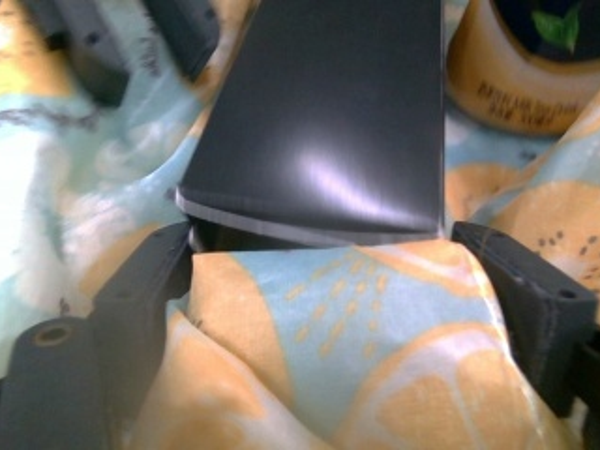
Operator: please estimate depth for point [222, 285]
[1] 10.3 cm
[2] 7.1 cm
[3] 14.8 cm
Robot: 2
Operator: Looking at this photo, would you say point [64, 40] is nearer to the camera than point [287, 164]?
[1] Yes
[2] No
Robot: 2
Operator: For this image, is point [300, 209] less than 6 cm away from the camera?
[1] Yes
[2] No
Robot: 2
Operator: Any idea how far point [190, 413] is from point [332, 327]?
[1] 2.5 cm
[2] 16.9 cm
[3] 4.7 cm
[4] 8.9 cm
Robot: 1
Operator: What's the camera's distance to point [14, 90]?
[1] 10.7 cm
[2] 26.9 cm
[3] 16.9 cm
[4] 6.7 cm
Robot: 1
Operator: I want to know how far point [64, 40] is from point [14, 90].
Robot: 2.0 cm.
